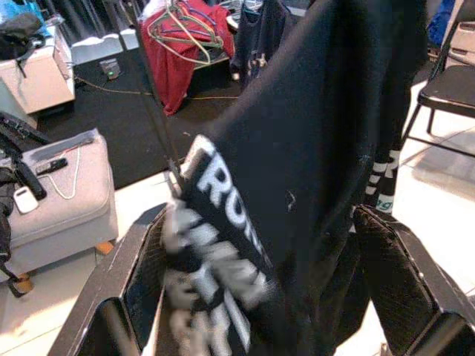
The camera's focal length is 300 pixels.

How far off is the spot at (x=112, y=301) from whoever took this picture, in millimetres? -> ~67 mm
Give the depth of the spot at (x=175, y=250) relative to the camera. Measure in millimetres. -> ~87 mm
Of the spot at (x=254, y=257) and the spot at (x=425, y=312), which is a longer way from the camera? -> The spot at (x=254, y=257)
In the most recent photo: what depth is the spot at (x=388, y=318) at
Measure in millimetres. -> ~83 mm
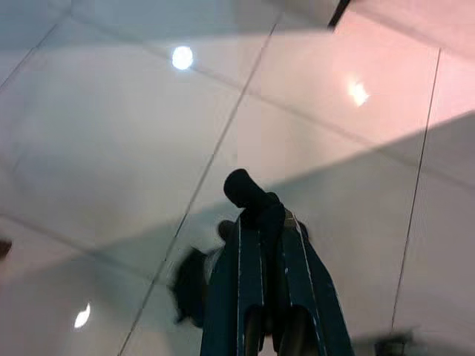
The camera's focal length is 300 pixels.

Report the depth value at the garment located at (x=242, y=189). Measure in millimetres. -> ~94 mm
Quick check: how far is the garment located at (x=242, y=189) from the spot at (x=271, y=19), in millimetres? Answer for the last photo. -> ~902 mm
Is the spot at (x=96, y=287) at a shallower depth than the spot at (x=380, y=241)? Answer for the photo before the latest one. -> Yes
